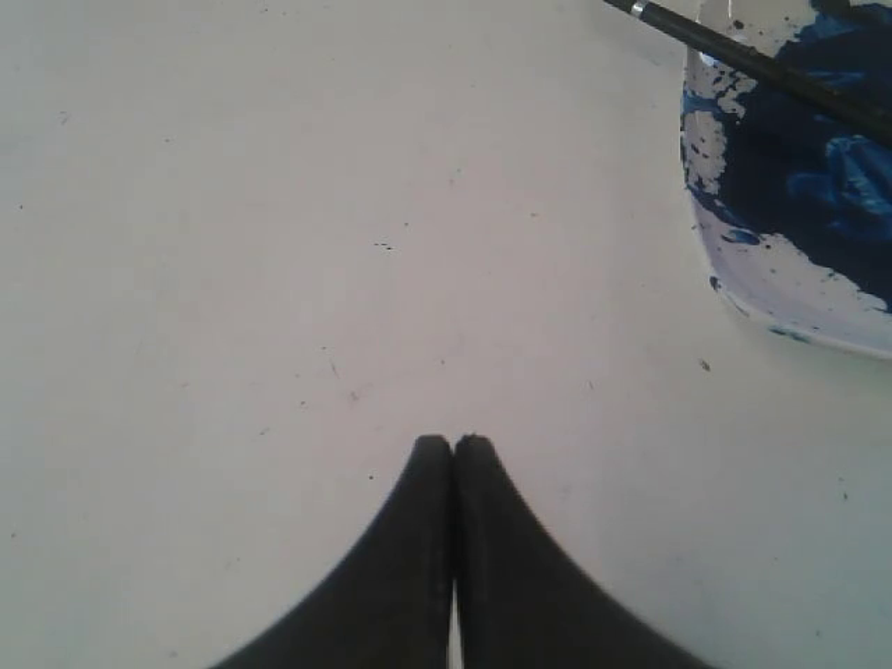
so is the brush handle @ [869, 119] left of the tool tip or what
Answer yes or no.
no
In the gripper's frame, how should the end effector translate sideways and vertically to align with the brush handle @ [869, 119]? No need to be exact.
right: 17 cm, then up: 4 cm
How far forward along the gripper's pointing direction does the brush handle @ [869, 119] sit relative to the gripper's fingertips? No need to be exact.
19 cm
